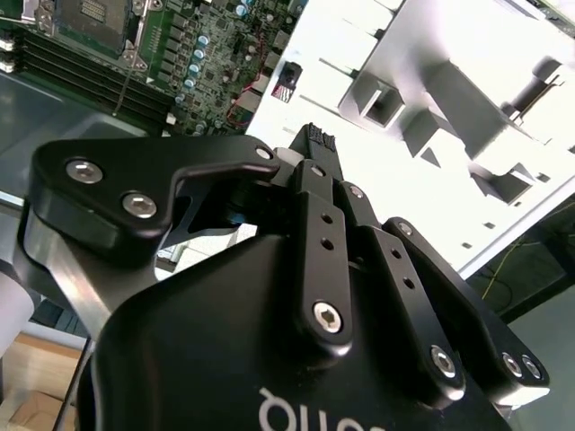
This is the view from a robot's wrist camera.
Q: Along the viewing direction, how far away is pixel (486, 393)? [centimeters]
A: 9.0 centimeters
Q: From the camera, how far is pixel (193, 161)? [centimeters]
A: 9.6 centimeters
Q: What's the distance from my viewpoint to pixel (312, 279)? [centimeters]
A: 7.6 centimeters
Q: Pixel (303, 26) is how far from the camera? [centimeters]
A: 16.1 centimeters
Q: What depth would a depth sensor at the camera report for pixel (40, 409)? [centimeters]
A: 105.1 centimeters
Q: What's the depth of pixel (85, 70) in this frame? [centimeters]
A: 32.6 centimeters
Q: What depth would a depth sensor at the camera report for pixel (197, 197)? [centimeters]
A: 10.0 centimeters
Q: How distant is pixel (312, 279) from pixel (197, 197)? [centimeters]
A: 4.3 centimeters
